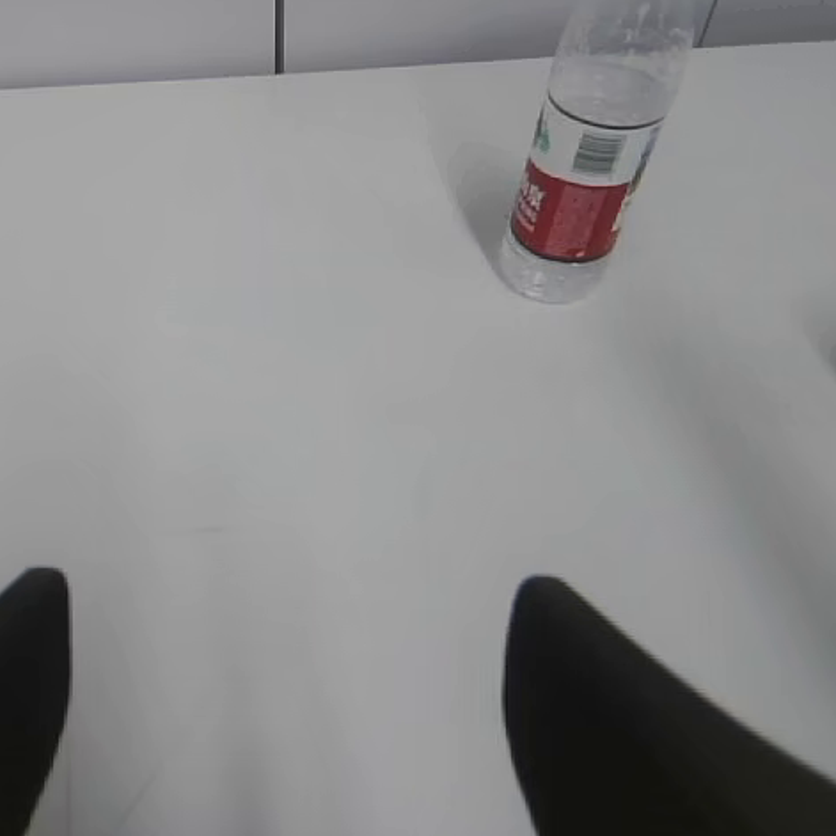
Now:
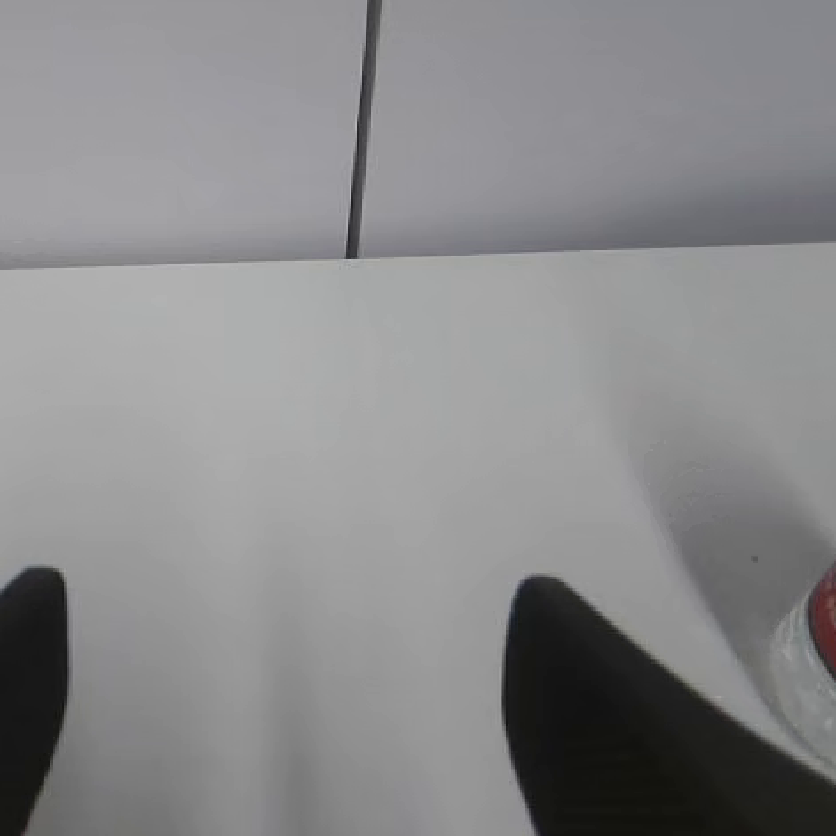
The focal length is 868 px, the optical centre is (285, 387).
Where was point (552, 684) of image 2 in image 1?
on the gripper
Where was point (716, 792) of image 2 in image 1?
on the gripper
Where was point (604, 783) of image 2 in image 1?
on the gripper
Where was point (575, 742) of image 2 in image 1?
on the gripper
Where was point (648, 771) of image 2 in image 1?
on the gripper
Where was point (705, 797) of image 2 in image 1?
on the gripper
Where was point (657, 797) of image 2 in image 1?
on the gripper
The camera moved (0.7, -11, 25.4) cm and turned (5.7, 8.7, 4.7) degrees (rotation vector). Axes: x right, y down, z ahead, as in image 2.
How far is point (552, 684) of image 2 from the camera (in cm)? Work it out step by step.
In image 1: it moves with the camera, so can't triangulate
Estimated depth ≈ 8.9 cm
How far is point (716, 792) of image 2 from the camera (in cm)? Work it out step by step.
In image 1: it moves with the camera, so can't triangulate
Estimated depth ≈ 7.1 cm
